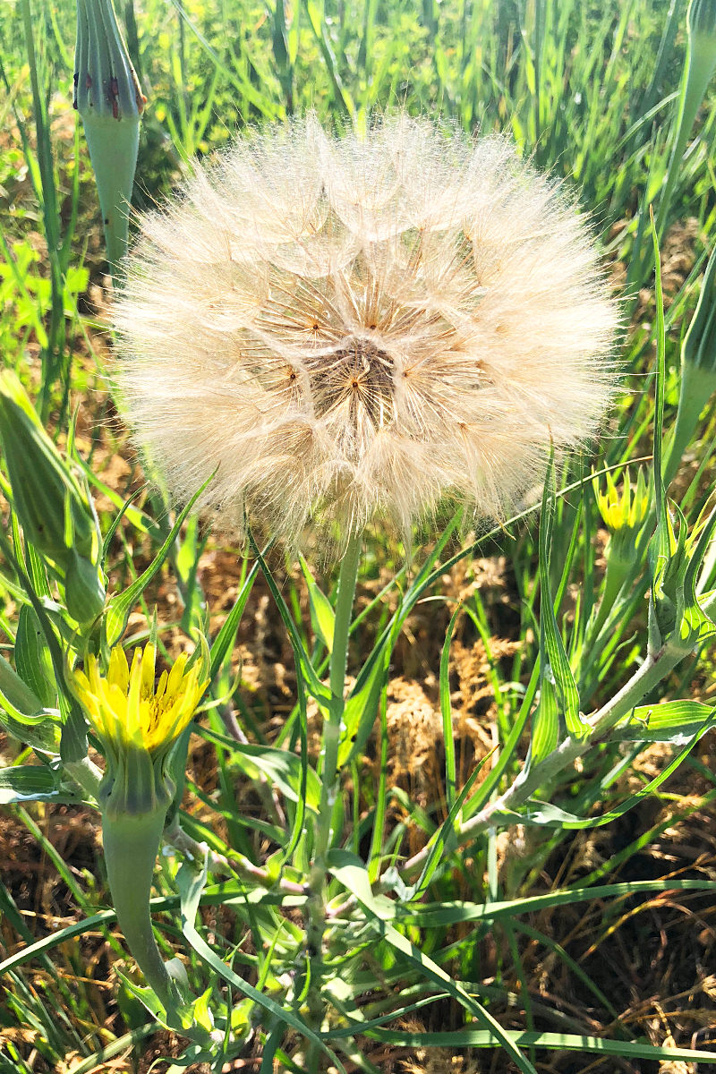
I'd like to know the width of the small green leaf at (362, 712). Use a full sentence. The small green leaf at (362, 712) has a width of 0.7 centimetres.
In the actual world, the small green leaf at (362, 712) is how far from the flower stem at (328, 779)? Use a full sentence. The direct distance between the small green leaf at (362, 712) and the flower stem at (328, 779) works out to 1.7 centimetres.
How wide should I open the fingers to get around the flower bud at (624, 511)? Use a full sentence. The width across the flower bud at (624, 511) works out to 1.1 centimetres.
how far away is the long green leaf at (141, 582) from the yellow flower at (140, 698)
Use a full sentence. The 3D distance between the yellow flower at (140, 698) and the long green leaf at (141, 582) comes to 2.0 centimetres.
Test: the dandelion seed at (364, 328) width greater than 20 centimetres? No.
What width must the gripper clear to close on the yellow flower at (140, 698)? Use a full sentence. The true width of the yellow flower at (140, 698) is 1.9 centimetres.
